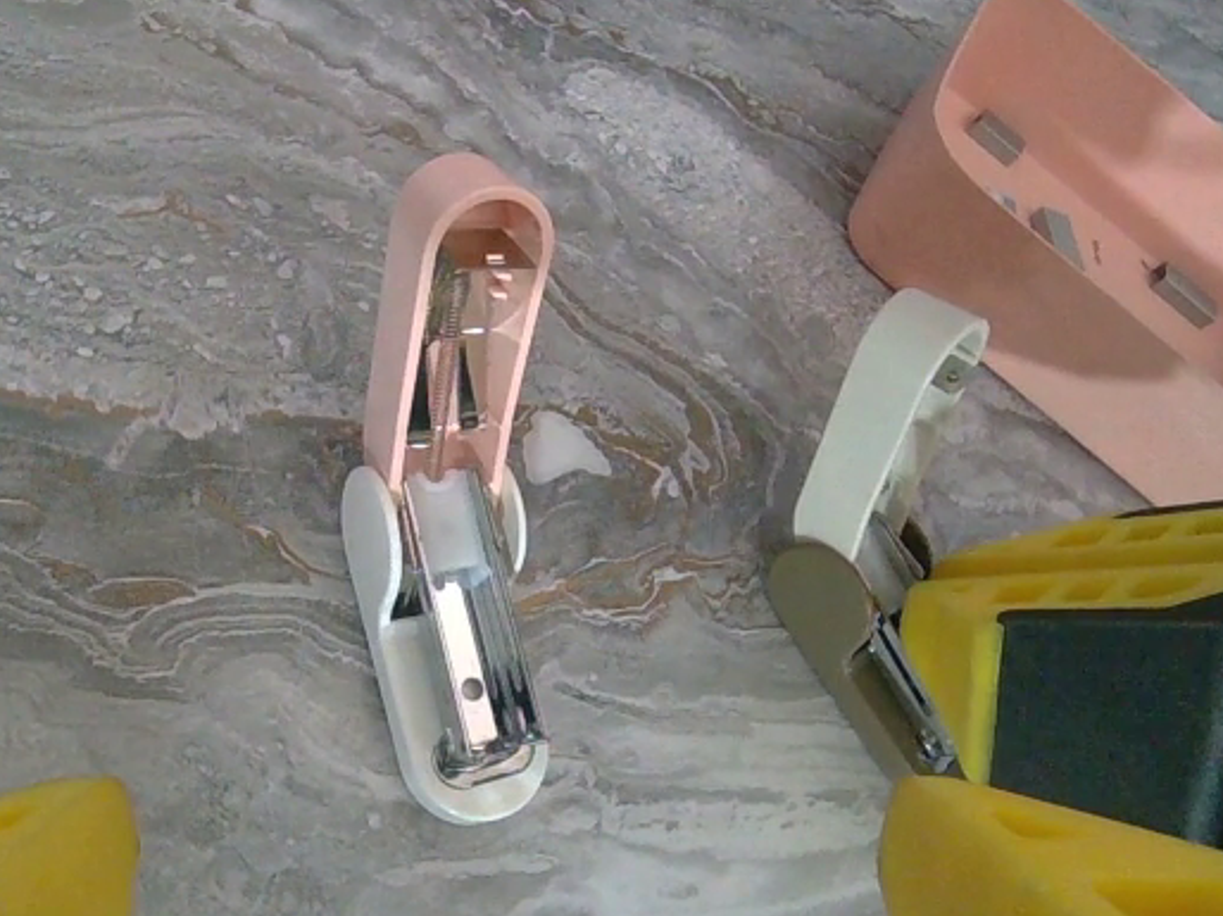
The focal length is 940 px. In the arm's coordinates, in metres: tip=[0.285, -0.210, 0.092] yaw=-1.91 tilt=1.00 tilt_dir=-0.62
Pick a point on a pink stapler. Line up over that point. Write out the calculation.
Pink stapler: at (431, 512)
Spot straight below the gripper: (331, 891)
Offset right in the image ≈ 0.008 m
Offset up in the image ≈ 0.062 m
Image right, in the arm's axes = (cos(yaw), sin(yaw)) = (cos(-1.91), sin(-1.91)) = (-0.333, -0.943)
Image up, in the arm's axes = (-sin(yaw), cos(yaw)) = (0.943, -0.333)
Move = offset right × image right + offset up × image up = 0.008 × (-0.333, -0.943) + 0.062 × (0.943, -0.333) = (0.056, -0.028) m
Goal = tip + move = (0.285, -0.210) + (0.056, -0.028) = (0.341, -0.238) m
Distance to move = √(0.056² + (-0.028)²) = 0.063 m
Lined up already (within 0.02 m)? 0.063 ≥ 0.02, so no
